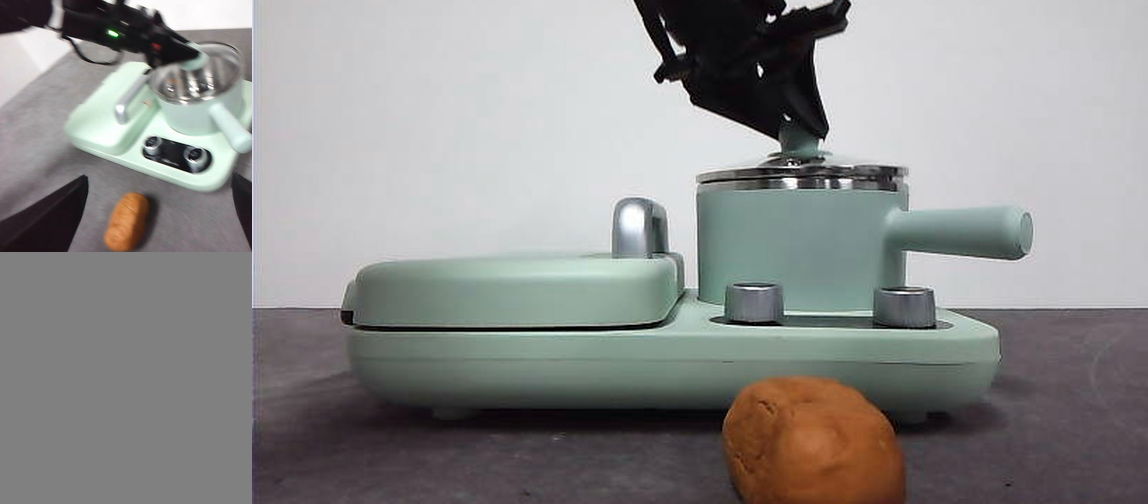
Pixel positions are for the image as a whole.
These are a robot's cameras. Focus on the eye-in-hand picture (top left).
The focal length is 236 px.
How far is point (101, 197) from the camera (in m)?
0.464
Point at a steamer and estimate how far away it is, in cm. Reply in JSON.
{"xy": [197, 112], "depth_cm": 38.0}
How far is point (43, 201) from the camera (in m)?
0.093
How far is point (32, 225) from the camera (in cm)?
7.8
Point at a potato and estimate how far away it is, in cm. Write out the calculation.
Position in the image: (127, 221)
Endpoints: (110, 217), (144, 228)
Span in pixels = √((144 - 110)² + (228 - 217)²) = 36 px
True span ≈ 5.8 cm
Depth = focal length × true span / span in pixels = 236 × 5.8 / 36 = 38.0 cm
